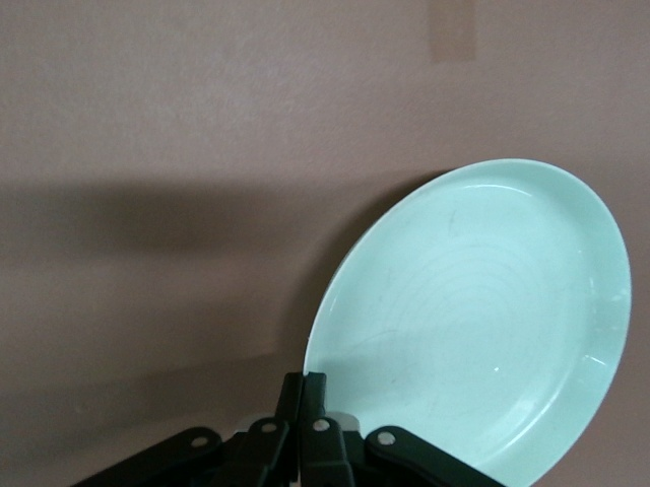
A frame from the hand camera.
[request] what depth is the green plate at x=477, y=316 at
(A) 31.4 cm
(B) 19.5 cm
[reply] (B)
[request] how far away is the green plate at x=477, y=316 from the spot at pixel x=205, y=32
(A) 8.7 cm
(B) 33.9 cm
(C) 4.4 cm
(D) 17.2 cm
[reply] (D)
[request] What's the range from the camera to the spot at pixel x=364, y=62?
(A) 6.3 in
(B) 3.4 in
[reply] (A)
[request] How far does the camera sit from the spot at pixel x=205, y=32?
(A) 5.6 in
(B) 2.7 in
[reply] (A)
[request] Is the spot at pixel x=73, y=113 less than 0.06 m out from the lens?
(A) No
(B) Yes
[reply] (A)
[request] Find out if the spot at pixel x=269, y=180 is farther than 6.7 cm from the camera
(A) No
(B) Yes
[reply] (B)
